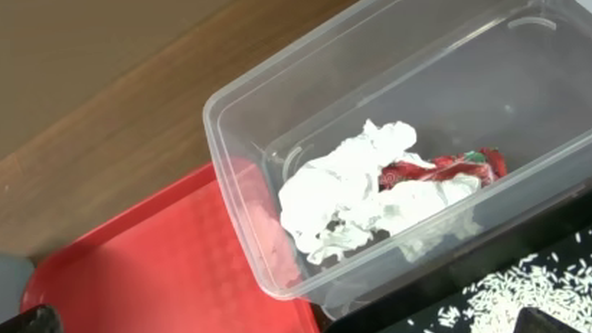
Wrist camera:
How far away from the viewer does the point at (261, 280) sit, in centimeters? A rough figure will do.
29 cm

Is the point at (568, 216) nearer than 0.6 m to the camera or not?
Yep

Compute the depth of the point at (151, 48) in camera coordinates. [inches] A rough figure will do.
24 in

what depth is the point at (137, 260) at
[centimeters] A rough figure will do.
47 cm

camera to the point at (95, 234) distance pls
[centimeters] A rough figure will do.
49 cm

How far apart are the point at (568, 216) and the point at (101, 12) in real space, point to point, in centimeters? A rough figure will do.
52 cm

